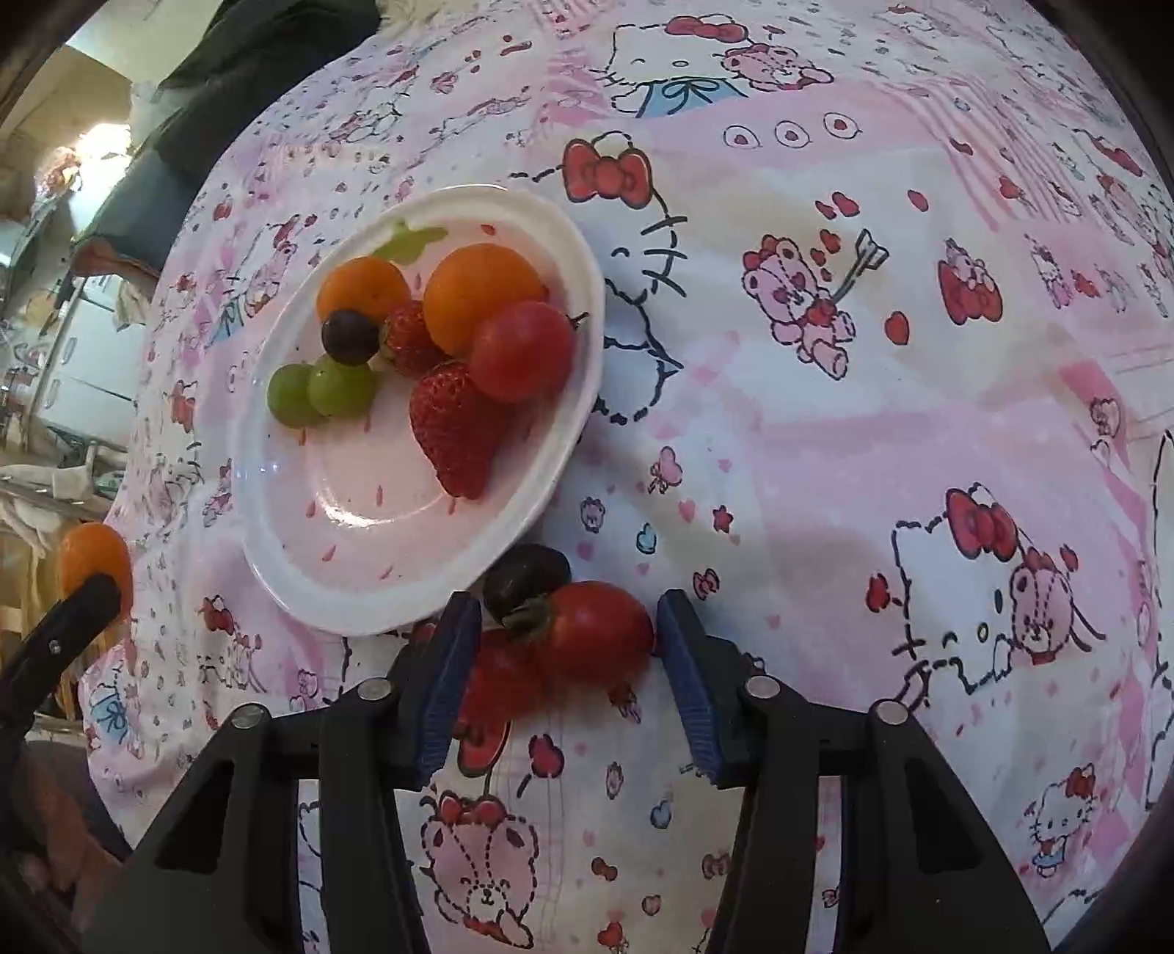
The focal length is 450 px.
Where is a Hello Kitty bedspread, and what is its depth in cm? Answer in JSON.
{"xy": [882, 240], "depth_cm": 10.2}
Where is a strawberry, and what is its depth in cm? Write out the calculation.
Position in the image: (458, 428)
Edge pixels: (431, 370), (489, 472)
Size in the image = √((489 − 431)² + (472 − 370)²) = 117 px
Actual size ≈ 4.0 cm
Distance from the camera = focal length × actual size / size in the image = 450 × 4.0 / 117 = 15.4 cm
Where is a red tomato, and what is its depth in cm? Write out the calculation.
Position in the image: (523, 349)
Edge pixels: (468, 364), (575, 337)
Size in the image = √((575 − 468)² + (364 − 337)²) = 110 px
Actual size ≈ 3.2 cm
Distance from the camera = focal length × actual size / size in the image = 450 × 3.2 / 110 = 13.1 cm
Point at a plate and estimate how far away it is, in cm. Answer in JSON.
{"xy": [356, 538], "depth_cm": 17.4}
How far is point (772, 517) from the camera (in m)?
0.104
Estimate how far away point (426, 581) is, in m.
0.136
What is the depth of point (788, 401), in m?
0.115
